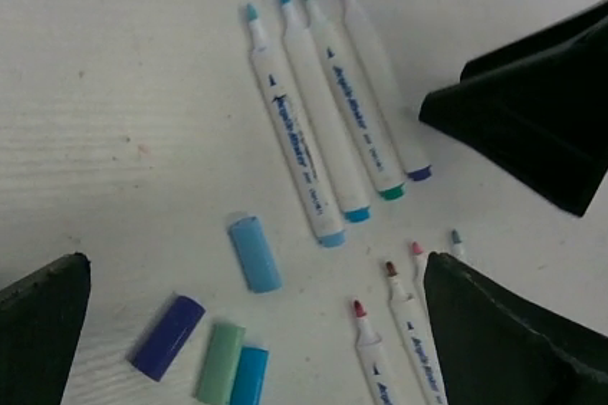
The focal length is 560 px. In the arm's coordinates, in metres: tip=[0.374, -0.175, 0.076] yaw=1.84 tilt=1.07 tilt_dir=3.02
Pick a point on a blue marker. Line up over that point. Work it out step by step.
Blue marker: pixel (276, 84)
Where the gripper would land: (156, 253)
Gap right in the picture ≈ 0.050 m
Gap up in the picture ≈ 0.071 m
Picture right, in the arm's axes = (cos(yaw), sin(yaw)) = (cos(1.84), sin(1.84)) = (-0.266, 0.964)
Picture up, in the arm's axes = (-sin(yaw), cos(yaw)) = (-0.964, -0.266)
Move = gap right × picture right + gap up × picture up = 0.050 × (-0.266, 0.964) + 0.071 × (-0.964, -0.266) = (-0.082, 0.029) m
Target = tip + move = (0.374, -0.175) + (-0.082, 0.029) = (0.292, -0.146) m
Distance to move = √((-0.082)² + 0.029²) = 0.087 m
Lined up before moving (within 0.02 m)? 0.087 ≥ 0.02, so no
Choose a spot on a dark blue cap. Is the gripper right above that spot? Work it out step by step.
Dark blue cap: pixel (158, 352)
Where the gripper would land: (156, 253)
Gap right in the picture ≈ 0.000 m
Gap up in the picture ≈ -0.034 m
Picture right, in the arm's axes = (cos(yaw), sin(yaw)) = (cos(1.84), sin(1.84)) = (-0.266, 0.964)
Picture up, in the arm's axes = (-sin(yaw), cos(yaw)) = (-0.964, -0.266)
Move = gap right × picture right + gap up × picture up = 0.000 × (-0.266, 0.964) + (-0.034) × (-0.964, -0.266) = (0.033, 0.009) m
Target = tip + move = (0.374, -0.175) + (0.033, 0.009) = (0.407, -0.166) m
Distance to move = √(0.033² + 0.009²) = 0.034 m
Lined up (within 0.02 m)? 0.034 ≥ 0.02, so no
